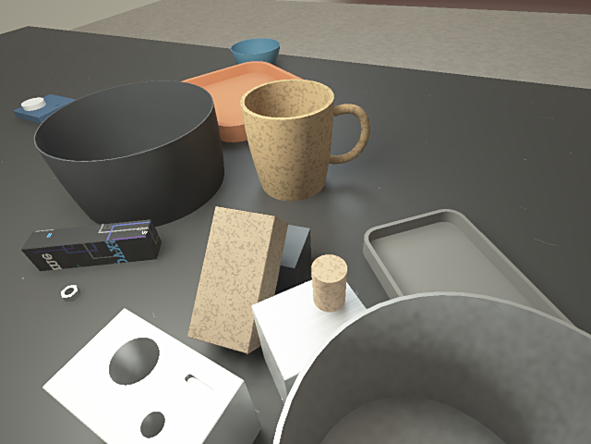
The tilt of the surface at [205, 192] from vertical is 7°.
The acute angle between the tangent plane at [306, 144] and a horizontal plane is 88°.
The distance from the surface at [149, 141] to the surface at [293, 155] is 25.5 centimeters.
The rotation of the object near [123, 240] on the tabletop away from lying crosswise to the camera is 5°.
